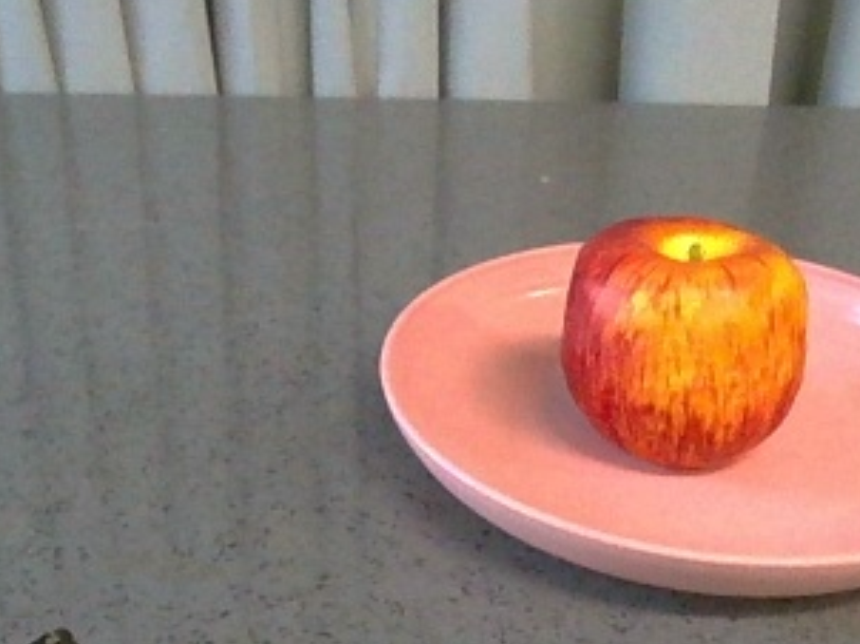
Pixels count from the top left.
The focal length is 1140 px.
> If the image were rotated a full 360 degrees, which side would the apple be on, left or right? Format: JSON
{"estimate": "right"}
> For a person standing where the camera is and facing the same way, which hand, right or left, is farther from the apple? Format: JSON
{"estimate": "left"}
